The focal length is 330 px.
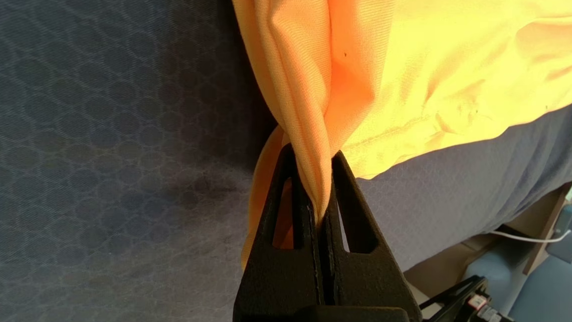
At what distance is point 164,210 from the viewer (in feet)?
0.366

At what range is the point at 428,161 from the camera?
0.235 m

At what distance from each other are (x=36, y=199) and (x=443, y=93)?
0.188 metres

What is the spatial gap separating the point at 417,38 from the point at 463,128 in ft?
0.279

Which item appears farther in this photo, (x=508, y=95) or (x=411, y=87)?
(x=508, y=95)

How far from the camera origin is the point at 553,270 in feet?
4.117

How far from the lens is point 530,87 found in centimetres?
25.8

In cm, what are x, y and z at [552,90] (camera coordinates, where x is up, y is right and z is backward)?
(6.1, 23.0, -28.4)

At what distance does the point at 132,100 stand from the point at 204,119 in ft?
0.074

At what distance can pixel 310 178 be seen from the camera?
0.330 feet

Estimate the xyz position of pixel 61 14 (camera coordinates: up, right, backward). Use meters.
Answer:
(0.034, -0.053, -0.075)

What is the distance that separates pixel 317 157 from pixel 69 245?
0.079m

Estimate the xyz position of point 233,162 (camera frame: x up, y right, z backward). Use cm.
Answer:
(-0.1, -2.0, -12.1)

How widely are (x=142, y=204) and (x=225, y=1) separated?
2.68 inches

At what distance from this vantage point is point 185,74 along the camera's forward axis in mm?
97

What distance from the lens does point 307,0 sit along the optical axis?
0.092 m

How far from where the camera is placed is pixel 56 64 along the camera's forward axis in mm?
78

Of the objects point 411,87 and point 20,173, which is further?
point 411,87

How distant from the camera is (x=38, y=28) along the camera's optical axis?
2.90 inches

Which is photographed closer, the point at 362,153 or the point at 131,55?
the point at 131,55

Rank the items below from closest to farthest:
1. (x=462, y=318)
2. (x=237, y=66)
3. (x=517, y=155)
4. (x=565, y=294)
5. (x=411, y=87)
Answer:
(x=237, y=66), (x=411, y=87), (x=517, y=155), (x=462, y=318), (x=565, y=294)

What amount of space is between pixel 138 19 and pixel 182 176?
0.050m

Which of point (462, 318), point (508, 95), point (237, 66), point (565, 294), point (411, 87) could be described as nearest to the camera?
point (237, 66)
